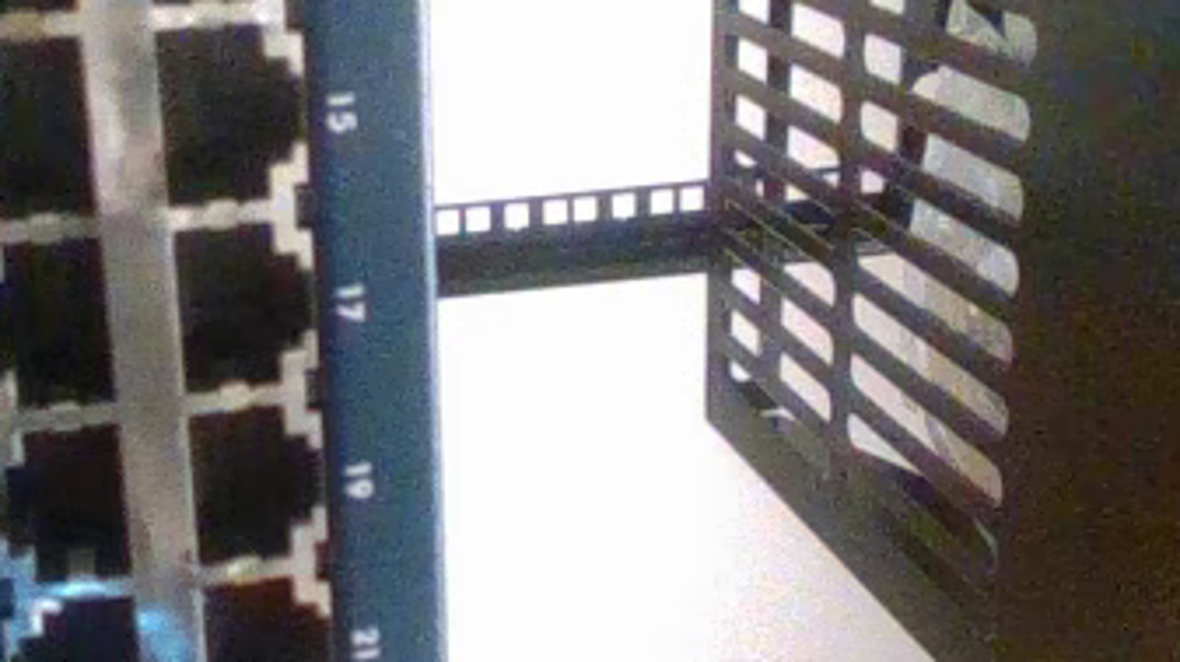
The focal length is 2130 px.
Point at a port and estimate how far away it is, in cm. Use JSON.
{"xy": [243, 292], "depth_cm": 15.7}
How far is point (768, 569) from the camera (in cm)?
449.7
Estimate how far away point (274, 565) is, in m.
0.166
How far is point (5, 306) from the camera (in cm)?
15.5
